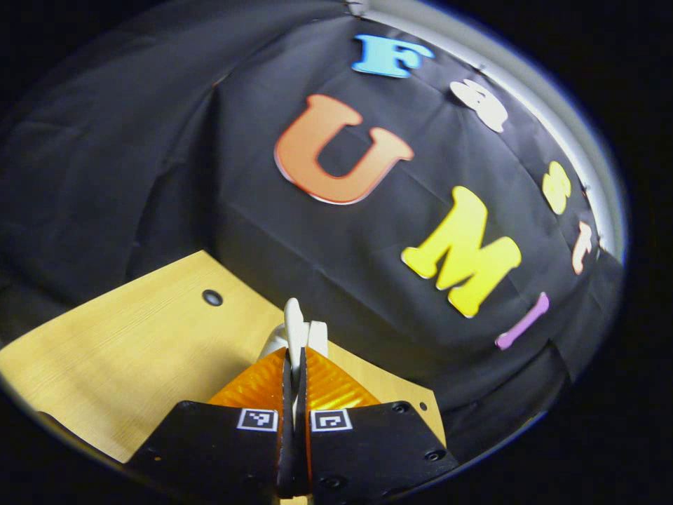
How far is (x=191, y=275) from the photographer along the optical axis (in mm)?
434

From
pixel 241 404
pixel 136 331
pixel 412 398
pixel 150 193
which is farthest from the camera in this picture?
pixel 412 398

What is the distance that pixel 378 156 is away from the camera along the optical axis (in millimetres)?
489

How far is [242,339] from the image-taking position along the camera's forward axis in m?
0.393

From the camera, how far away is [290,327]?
0.412ft

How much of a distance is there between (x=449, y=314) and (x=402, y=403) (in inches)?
23.33

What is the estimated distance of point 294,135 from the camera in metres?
0.465

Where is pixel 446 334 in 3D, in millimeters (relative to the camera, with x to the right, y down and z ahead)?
(348, 277, 579)

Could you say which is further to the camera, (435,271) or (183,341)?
(435,271)

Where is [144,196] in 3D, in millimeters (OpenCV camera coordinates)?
(-501, -176, 408)

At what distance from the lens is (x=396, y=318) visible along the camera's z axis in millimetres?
569

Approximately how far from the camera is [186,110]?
354 millimetres

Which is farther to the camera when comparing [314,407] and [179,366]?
[179,366]

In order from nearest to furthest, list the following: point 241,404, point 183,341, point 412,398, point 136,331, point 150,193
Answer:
1. point 241,404
2. point 136,331
3. point 183,341
4. point 150,193
5. point 412,398

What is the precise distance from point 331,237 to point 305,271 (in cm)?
11.9

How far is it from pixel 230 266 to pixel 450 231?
593mm

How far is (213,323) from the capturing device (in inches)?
14.64

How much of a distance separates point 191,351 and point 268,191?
42.5 centimetres

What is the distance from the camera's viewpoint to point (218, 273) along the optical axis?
0.518 m

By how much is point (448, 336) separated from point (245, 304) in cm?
59.6

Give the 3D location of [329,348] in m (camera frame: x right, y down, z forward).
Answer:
(-0.010, 0.311, 0.581)

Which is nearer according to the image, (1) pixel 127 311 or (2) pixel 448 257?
(1) pixel 127 311

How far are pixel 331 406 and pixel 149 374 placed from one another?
0.300m
